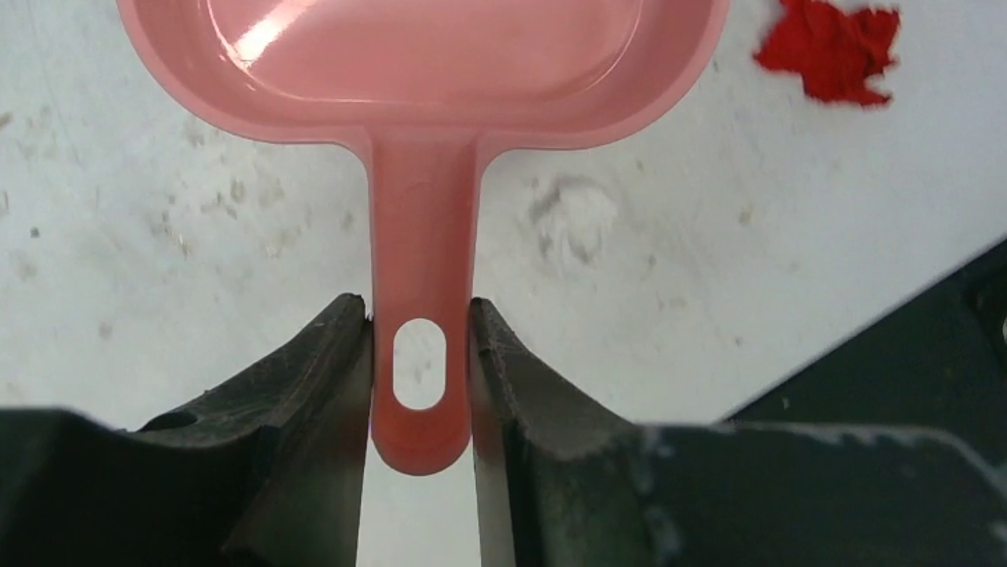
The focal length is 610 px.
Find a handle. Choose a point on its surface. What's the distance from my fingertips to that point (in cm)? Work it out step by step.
Where the fingertips would meet: at (418, 308), depth ~ 14.9 cm
Handle: at (423, 172), depth ~ 13.7 cm
Ahead = object depth - fingertip depth = 13.7 - 14.9 = -1.2 cm
Right of the fingertips ~ 0.2 cm
Down from the fingertips ~ -3.2 cm
Total distance = sqrt(ahead**2 + right**2 + down**2) = sqrt((-1.2)**2 + 0.2**2 + (-3.2)**2) = 3.4 cm
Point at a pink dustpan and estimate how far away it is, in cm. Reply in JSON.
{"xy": [435, 32], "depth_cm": 15.8}
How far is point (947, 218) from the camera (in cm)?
33.1
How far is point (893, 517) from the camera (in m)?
0.03
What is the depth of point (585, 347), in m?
0.33
